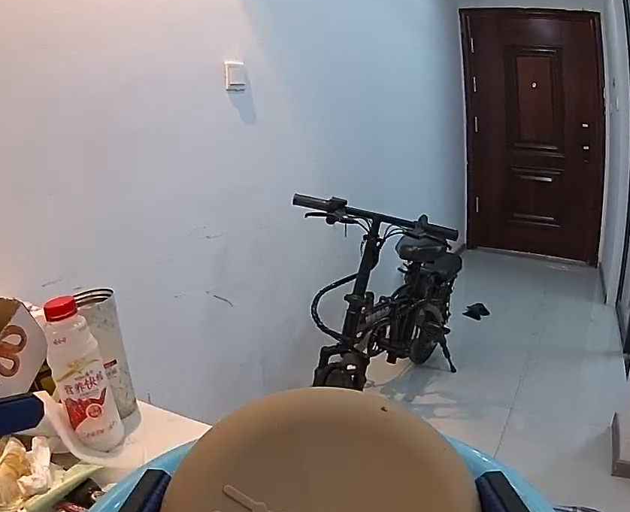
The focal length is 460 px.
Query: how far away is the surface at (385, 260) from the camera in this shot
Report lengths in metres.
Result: Approximately 2.291 metres.
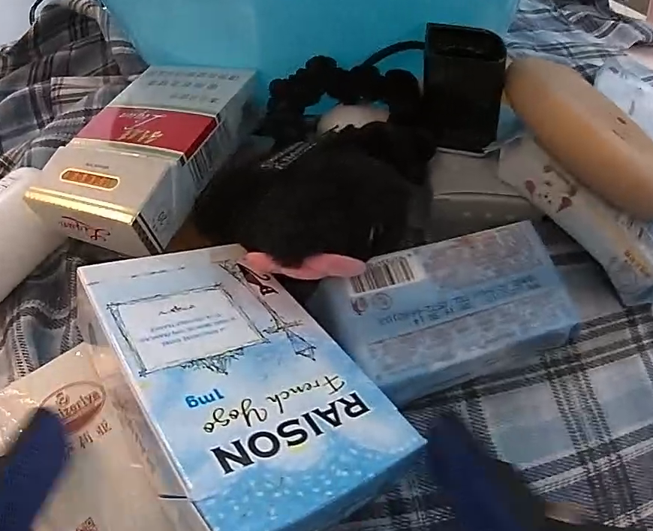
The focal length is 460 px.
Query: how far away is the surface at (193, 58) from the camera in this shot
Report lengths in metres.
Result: Approximately 0.179 metres.
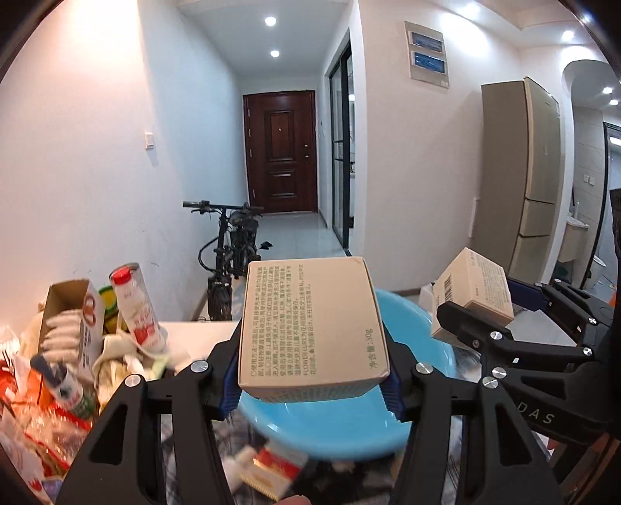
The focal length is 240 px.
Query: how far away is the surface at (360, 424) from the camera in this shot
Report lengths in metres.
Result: Approximately 0.284 metres.
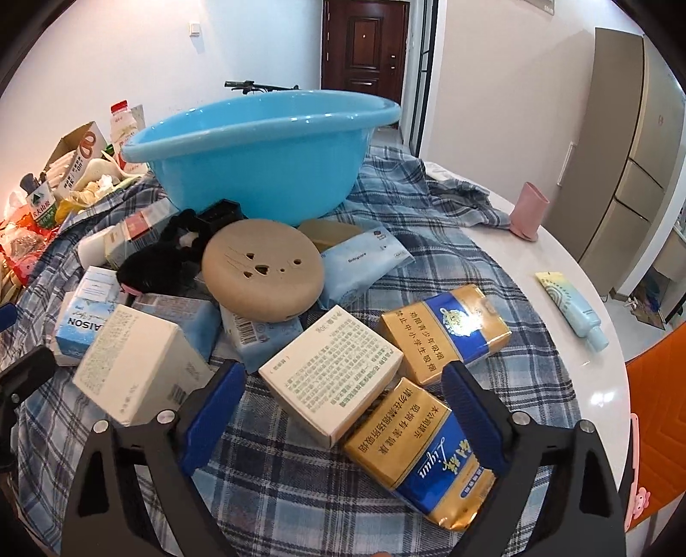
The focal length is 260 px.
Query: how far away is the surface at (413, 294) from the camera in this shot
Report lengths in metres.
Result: Approximately 0.207 metres.
